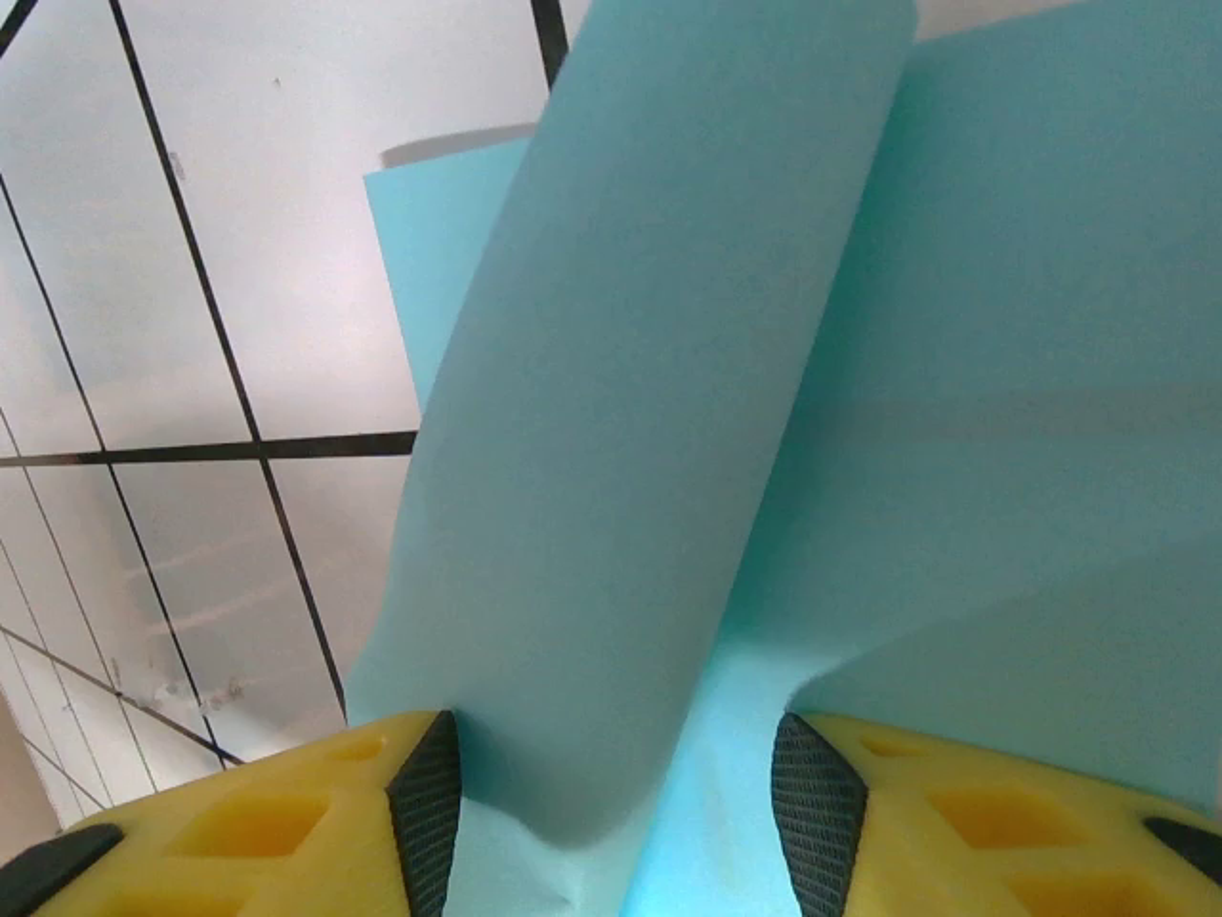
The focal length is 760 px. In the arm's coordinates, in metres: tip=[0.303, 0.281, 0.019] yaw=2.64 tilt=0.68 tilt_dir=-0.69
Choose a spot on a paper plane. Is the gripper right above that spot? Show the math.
Paper plane: at (764, 383)
Spot straight below the gripper: (627, 745)
Gap right in the picture ~ 0.013 m
Gap up in the picture ~ 0.046 m
Picture right, in the arm's axes = (cos(yaw), sin(yaw)) = (cos(2.64), sin(2.64)) = (-0.877, 0.481)
Picture up, in the arm's axes = (-sin(yaw), cos(yaw)) = (-0.481, -0.877)
Move = gap right * picture right + gap up * picture up = 0.013 * (-0.877, 0.481) + 0.046 * (-0.481, -0.877) = (-0.034, -0.034) m
Target = tip + move = (0.303, 0.281) + (-0.034, -0.034) = (0.269, 0.247) m
Length of the move = sqrt((-0.034)**2 + (-0.034)**2) = 0.048 m
Lined up (within 0.02 m)? 0.048 >= 0.02, so no
